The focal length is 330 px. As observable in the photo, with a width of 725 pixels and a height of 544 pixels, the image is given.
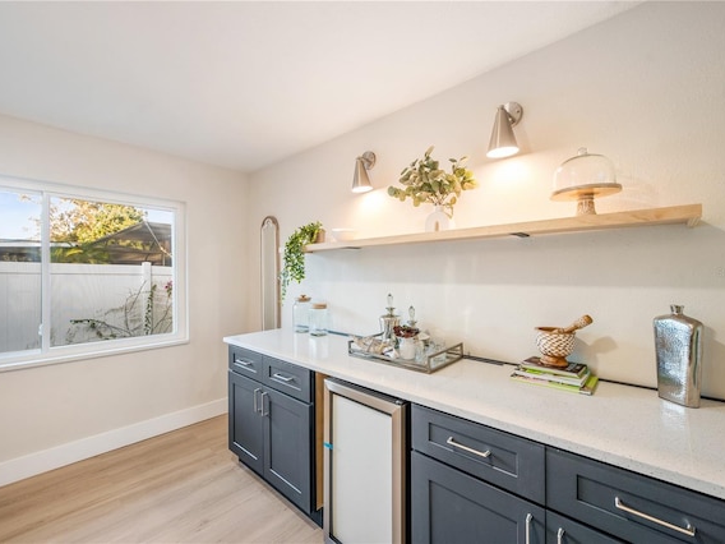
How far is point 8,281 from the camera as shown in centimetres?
225

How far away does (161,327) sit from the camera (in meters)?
3.01

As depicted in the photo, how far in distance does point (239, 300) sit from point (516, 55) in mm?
3084

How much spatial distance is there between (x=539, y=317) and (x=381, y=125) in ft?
5.20

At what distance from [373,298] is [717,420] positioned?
167 centimetres

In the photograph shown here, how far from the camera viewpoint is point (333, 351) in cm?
201

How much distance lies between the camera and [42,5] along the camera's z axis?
130cm

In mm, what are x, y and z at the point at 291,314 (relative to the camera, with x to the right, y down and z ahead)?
(-651, 390, 2994)

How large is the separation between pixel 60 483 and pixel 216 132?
2.67m

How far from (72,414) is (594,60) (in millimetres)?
3888

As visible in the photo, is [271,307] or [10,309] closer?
[10,309]

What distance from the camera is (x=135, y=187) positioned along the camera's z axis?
2757 mm

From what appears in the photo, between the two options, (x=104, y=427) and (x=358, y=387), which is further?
(x=104, y=427)

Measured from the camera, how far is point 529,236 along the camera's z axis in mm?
1666

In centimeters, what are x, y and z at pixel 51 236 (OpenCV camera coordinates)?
(-234, -26, 242)

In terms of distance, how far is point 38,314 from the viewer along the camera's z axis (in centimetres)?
237

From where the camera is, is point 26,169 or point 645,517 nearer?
point 645,517

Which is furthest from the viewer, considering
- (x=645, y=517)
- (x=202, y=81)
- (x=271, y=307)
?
(x=271, y=307)

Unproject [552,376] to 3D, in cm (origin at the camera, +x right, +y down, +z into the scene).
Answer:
(79, 44, 141)

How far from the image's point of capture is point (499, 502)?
111 centimetres

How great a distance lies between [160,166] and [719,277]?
12.0 feet

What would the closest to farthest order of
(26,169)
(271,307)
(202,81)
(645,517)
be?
(645,517), (202,81), (26,169), (271,307)

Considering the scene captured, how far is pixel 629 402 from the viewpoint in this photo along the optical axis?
123 cm
